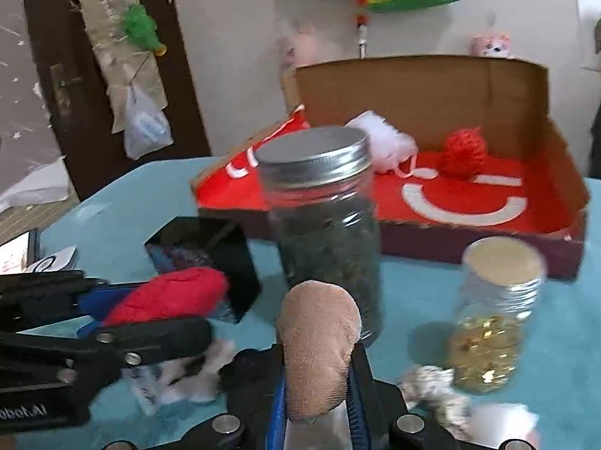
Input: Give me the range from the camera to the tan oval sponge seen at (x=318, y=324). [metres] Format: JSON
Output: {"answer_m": 0.114}
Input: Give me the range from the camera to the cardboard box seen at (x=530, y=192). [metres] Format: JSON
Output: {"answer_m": 0.337}
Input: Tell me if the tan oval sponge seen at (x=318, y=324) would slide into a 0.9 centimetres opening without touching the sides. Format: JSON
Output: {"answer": false}
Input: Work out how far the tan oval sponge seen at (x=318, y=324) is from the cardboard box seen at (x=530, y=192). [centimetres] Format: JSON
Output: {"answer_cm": 34.2}
